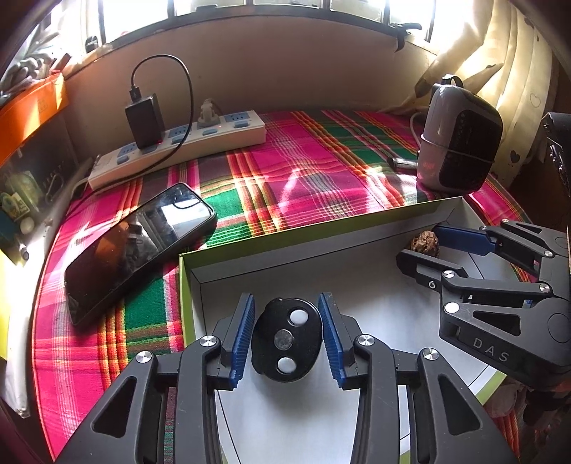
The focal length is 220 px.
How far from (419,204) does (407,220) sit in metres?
0.017

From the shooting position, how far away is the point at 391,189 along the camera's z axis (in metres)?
0.215

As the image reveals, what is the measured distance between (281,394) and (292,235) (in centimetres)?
9.5

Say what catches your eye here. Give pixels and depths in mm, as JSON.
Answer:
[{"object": "black oval disc", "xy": [286, 341], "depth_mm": 97}, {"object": "box", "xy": [228, 266], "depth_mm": 138}]

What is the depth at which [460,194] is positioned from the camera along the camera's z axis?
216 mm

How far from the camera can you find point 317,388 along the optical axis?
0.105m

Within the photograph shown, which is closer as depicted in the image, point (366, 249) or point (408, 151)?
point (366, 249)

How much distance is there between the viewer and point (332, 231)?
0.142m

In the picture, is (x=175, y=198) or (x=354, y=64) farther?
(x=354, y=64)

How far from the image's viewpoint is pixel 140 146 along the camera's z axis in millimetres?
225

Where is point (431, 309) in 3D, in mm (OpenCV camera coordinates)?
(109, 50, 133)

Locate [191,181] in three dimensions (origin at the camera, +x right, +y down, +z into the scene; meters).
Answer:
(-0.105, -0.068, 0.221)

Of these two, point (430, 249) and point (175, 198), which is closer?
point (430, 249)

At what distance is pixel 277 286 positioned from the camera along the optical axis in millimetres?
144

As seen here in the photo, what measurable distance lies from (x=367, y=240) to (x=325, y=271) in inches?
1.70

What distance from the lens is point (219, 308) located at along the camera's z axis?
0.133 metres

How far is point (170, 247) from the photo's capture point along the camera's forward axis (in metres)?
0.152

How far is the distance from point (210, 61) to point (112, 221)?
1.019ft
